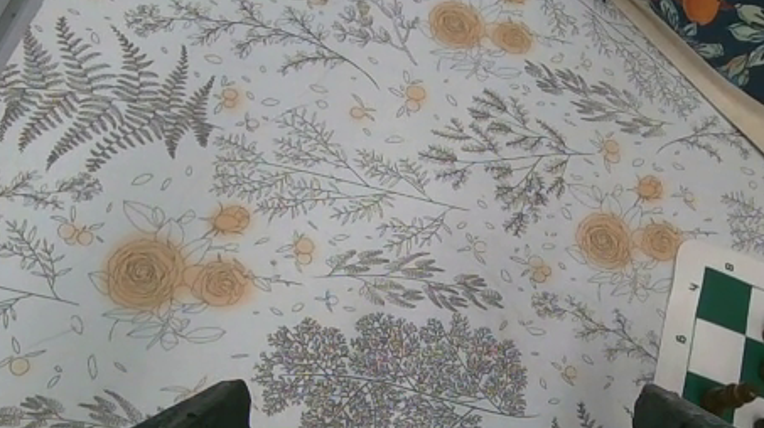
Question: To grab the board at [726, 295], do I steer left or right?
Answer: right

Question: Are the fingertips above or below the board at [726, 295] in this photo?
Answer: Below.

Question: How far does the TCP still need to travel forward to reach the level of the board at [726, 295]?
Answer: Approximately 21.0 cm.

